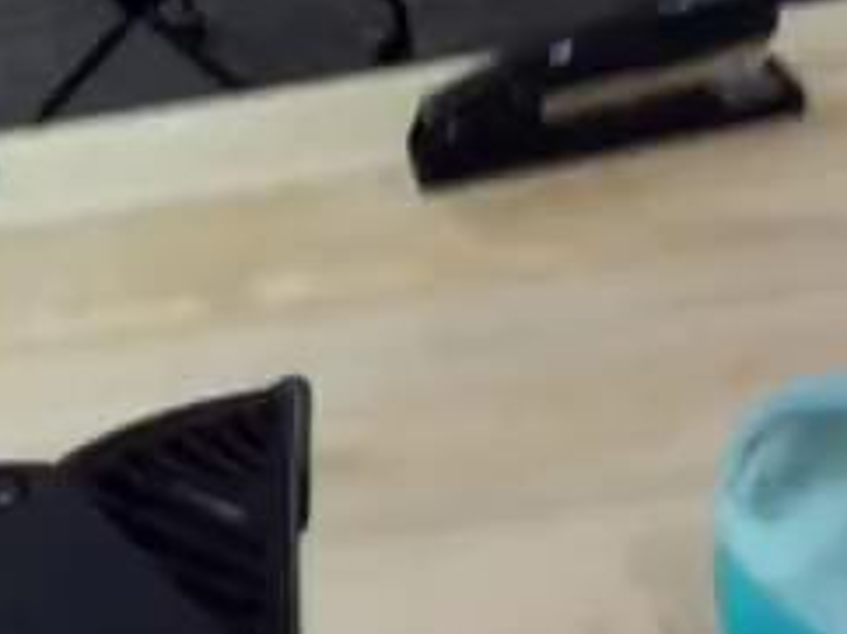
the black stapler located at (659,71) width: 56 millimetres
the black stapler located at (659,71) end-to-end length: 161 millimetres
